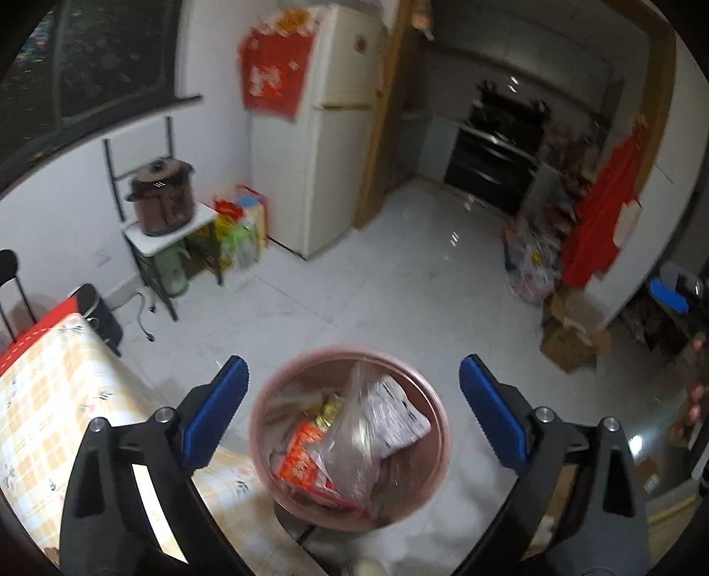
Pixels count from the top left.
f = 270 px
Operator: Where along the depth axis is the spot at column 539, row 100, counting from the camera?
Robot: 1.94 m
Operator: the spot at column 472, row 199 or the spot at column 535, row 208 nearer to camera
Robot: The spot at column 535, row 208
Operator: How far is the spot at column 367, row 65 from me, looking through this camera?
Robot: 1.01 m
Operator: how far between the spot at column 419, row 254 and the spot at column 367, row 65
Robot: 1.24 m
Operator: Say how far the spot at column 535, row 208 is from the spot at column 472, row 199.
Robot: 0.73 m
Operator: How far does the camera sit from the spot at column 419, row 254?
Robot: 1.81 m
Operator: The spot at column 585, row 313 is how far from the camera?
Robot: 1.24 m
